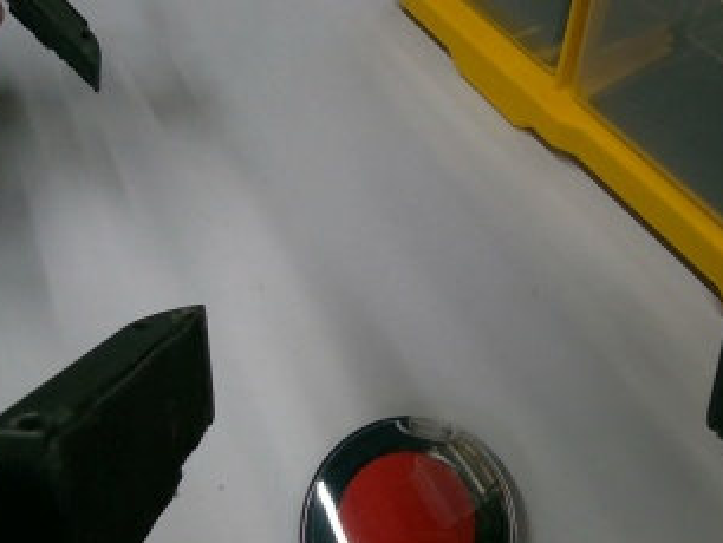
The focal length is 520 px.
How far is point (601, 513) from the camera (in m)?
0.15
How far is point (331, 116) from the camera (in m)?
0.25
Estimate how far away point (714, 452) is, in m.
0.16
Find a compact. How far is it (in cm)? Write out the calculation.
Pixel: (409, 499)
Edges: (308, 492), (509, 492)
Apparent size = 509 - 308 = 201 px
Real size: about 6.0 cm
Depth = focal length * real size / apparent size = 520 * 6.0 / 201 = 15.5 cm
